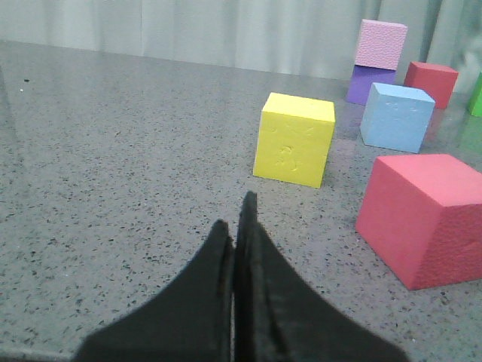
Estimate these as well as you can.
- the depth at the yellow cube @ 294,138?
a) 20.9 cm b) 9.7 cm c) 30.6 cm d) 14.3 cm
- c
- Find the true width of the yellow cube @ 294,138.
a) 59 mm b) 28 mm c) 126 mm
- a
